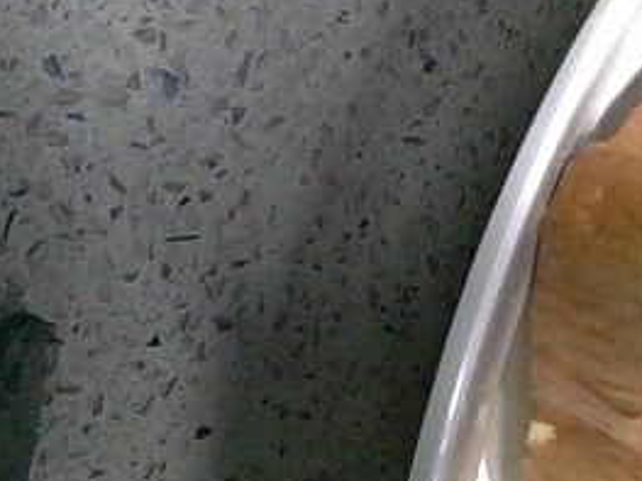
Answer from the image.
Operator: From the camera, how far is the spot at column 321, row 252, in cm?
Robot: Its depth is about 12.5 cm.
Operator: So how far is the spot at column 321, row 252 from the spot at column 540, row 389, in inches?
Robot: Around 1.4 in.
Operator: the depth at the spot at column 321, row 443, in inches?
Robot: I'd say 5.3 in.
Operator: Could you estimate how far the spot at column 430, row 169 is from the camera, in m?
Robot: 0.136 m from the camera.
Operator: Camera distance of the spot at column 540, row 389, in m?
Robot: The depth is 0.131 m.
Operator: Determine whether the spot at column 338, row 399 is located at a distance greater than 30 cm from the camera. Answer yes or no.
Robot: No
